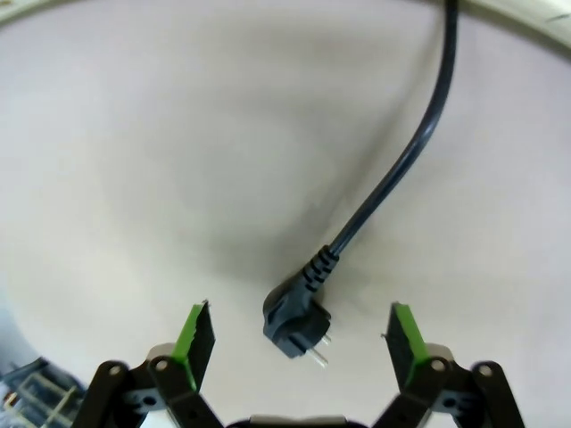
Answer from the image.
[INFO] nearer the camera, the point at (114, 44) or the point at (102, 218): the point at (114, 44)
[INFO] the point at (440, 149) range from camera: 14.4 cm
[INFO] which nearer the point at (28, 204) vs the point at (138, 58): the point at (138, 58)
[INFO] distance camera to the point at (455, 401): 8.0 cm
